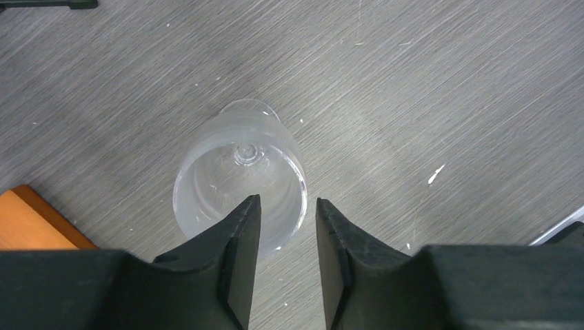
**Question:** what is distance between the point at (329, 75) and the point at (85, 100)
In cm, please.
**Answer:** ~23.4 centimetres

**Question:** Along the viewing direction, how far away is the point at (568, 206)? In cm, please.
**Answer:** ~36.7 centimetres

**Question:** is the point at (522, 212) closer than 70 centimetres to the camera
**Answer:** yes

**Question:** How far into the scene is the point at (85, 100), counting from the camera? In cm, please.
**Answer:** ~27.6 centimetres

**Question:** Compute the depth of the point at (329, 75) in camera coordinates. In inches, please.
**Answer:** ~11.7 inches

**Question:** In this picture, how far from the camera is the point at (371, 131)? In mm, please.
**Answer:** ~316 millimetres

